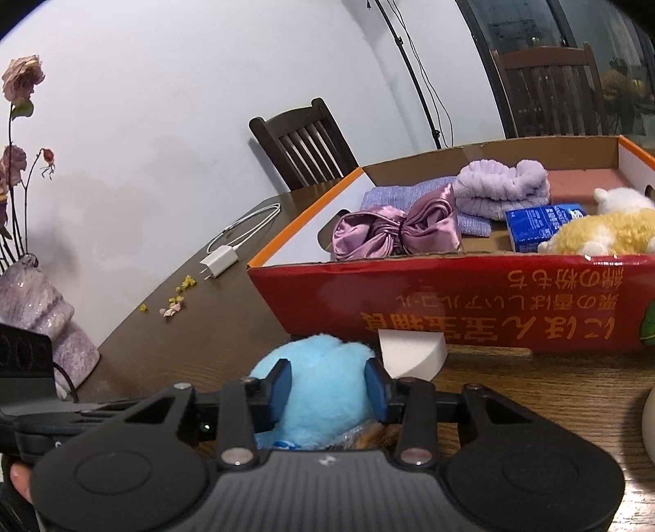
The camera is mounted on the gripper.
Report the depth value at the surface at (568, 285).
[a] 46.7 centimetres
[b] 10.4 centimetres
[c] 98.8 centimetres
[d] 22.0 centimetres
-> b
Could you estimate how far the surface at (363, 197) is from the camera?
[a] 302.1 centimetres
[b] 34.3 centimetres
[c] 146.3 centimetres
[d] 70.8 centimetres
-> b
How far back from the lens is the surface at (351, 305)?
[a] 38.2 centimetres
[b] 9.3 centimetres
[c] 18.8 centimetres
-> c
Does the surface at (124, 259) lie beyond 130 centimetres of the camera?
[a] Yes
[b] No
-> b
